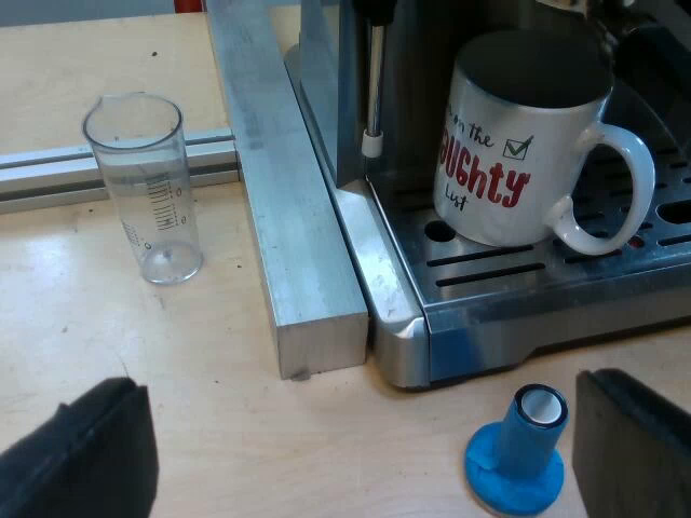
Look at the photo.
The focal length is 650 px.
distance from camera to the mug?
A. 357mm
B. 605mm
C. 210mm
A
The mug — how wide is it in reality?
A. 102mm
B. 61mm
A
